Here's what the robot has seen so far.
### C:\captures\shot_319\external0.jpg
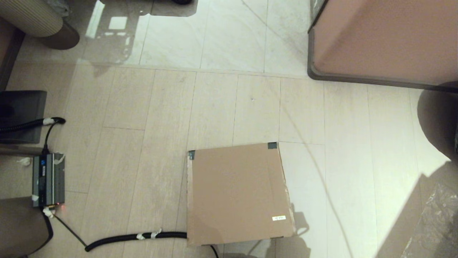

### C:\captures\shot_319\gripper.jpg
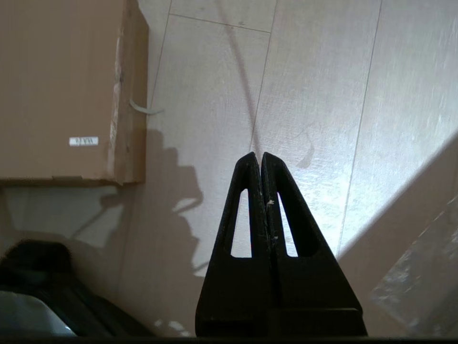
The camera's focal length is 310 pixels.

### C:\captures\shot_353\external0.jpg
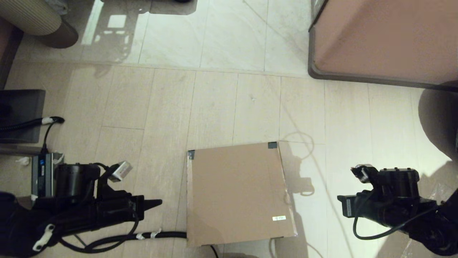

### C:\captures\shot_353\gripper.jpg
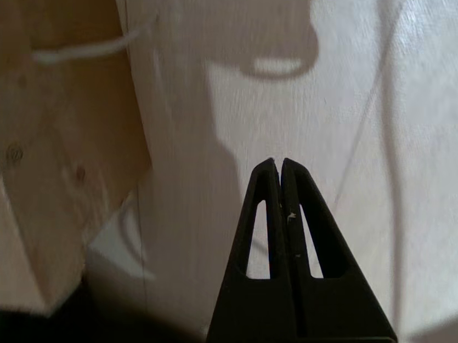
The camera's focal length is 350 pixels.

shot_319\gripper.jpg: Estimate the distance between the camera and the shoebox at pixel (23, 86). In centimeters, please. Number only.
46.5
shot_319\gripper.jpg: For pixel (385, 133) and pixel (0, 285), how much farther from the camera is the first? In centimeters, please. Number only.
26.5
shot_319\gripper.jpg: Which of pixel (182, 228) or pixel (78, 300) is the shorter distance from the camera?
pixel (78, 300)
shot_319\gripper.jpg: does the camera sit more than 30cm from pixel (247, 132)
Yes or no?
Yes
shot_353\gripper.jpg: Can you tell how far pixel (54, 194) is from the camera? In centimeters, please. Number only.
22.6
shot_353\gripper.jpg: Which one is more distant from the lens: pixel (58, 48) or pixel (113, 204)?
pixel (113, 204)
